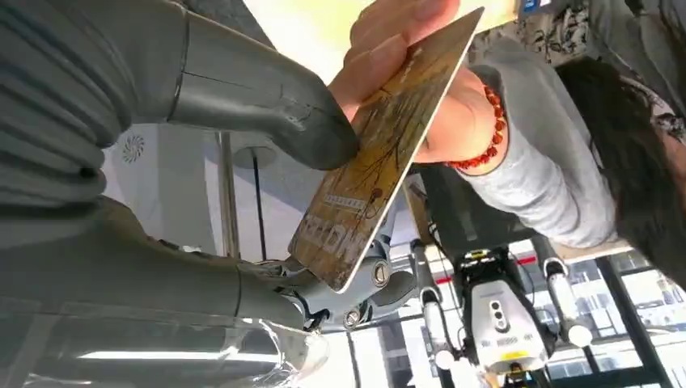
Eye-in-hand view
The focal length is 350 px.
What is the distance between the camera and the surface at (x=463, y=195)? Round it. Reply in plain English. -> The distance from the camera to the surface at (x=463, y=195) is 105 centimetres.
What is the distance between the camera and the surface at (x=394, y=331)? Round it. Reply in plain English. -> The distance from the camera to the surface at (x=394, y=331) is 543 centimetres.
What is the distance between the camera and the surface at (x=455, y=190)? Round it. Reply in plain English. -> The distance from the camera to the surface at (x=455, y=190) is 105 centimetres.
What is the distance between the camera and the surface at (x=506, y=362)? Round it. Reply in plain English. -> The distance from the camera to the surface at (x=506, y=362) is 154 centimetres.
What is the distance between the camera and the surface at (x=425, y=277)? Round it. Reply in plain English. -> The distance from the camera to the surface at (x=425, y=277) is 182 centimetres.
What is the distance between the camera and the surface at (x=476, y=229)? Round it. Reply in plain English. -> The distance from the camera to the surface at (x=476, y=229) is 103 centimetres.
